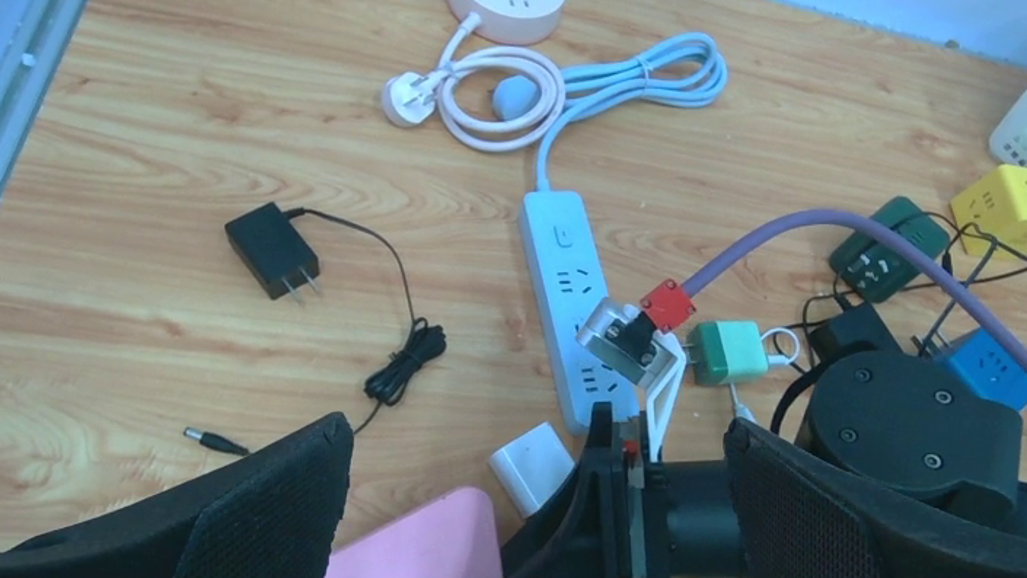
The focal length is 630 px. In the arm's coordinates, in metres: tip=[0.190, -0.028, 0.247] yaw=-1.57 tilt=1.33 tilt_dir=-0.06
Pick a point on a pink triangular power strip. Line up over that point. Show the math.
Pink triangular power strip: at (415, 574)
Going straight down, the gripper lands at: (444, 545)
Offset right in the picture ≈ -0.012 m
Offset up in the picture ≈ -0.015 m
Picture right, in the arm's axes = (cos(yaw), sin(yaw)) = (cos(-1.57), sin(-1.57)) = (0.001, -1.000)
Picture up, in the arm's axes = (-sin(yaw), cos(yaw)) = (1.000, 0.001)
Move = offset right · picture right + offset up · picture up = -0.012 · (0.001, -1.000) + (-0.015) · (1.000, 0.001) = (-0.015, 0.012) m
New position = tip + move = (0.190, -0.028) + (-0.015, 0.012) = (0.175, -0.016) m
Length of the move = √((-0.015)² + 0.012²) = 0.019 m
Already lined up (within 0.02 m)? 0.019 < 0.02, so yes
